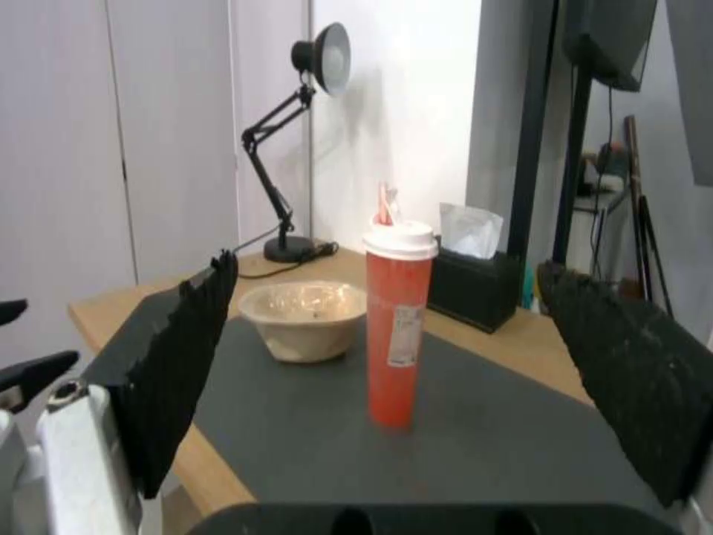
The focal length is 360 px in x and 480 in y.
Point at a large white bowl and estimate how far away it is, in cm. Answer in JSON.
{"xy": [323, 324], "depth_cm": 51.8}
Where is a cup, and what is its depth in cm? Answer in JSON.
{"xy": [402, 250], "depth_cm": 39.3}
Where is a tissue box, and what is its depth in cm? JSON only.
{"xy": [474, 290], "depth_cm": 68.8}
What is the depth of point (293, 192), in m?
1.21
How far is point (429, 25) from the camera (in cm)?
84.8
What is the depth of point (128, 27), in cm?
104.6
